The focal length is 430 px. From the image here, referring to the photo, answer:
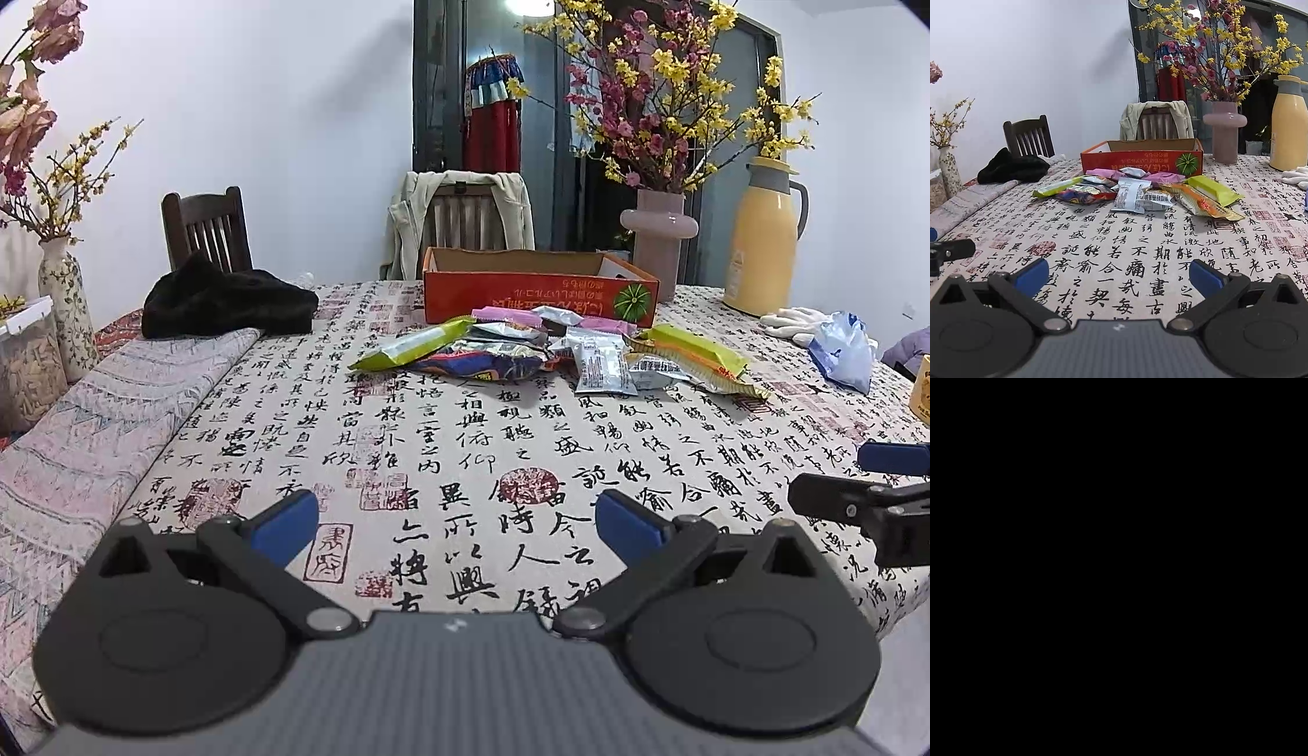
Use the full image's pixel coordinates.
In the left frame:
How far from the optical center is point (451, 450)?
31.0 centimetres

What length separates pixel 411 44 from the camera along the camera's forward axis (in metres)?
1.594

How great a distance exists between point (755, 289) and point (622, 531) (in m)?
0.764

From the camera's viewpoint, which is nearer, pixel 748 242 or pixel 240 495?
pixel 240 495

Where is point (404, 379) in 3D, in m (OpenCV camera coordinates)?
(-0.050, -0.007, 0.413)

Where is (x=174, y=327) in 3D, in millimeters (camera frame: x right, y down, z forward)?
(-377, -78, 485)

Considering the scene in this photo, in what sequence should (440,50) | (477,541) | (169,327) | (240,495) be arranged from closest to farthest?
(477,541) < (240,495) < (169,327) < (440,50)

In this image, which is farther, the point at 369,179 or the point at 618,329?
the point at 369,179

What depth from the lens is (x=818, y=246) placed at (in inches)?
79.33

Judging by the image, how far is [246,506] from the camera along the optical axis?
0.808 ft

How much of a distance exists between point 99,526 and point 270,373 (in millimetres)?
250

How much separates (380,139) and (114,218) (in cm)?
145.5

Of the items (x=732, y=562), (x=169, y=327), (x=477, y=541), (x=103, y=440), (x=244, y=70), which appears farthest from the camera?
(x=244, y=70)

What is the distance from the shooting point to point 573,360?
0.426 meters

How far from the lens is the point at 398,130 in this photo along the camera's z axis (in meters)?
1.759

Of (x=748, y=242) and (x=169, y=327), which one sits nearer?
(x=169, y=327)

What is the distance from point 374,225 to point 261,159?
67.2 centimetres

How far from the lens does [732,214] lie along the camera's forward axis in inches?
85.00

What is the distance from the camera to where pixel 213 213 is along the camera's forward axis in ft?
3.189

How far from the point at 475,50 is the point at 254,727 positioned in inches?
93.91

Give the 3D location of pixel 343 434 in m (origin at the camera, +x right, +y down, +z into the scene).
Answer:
(-0.089, 0.037, 0.326)

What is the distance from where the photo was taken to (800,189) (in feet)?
1.924

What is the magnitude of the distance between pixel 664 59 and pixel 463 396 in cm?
46.8
